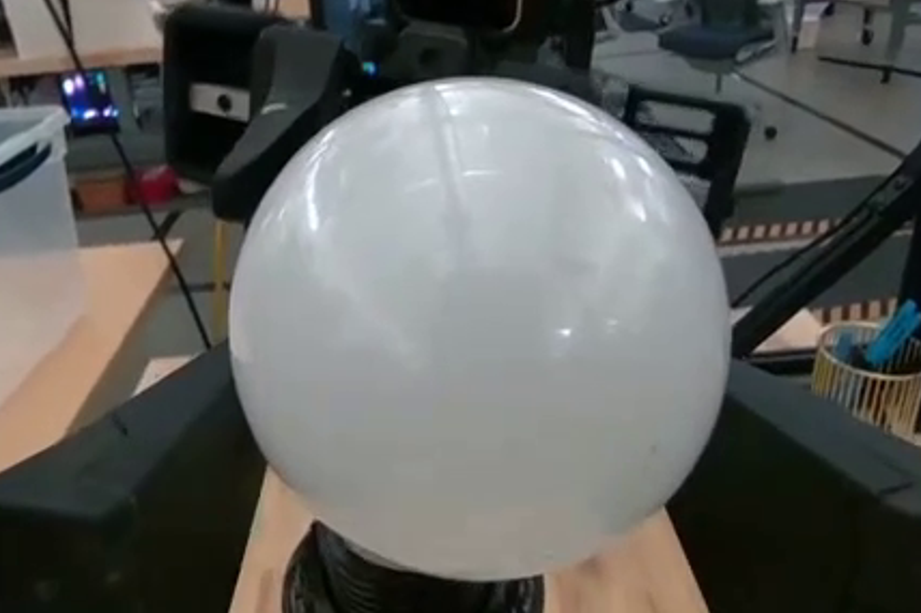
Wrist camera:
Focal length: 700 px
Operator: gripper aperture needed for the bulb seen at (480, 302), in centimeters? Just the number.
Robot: 5.6
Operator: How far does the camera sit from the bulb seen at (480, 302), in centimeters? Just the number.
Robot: 7.0
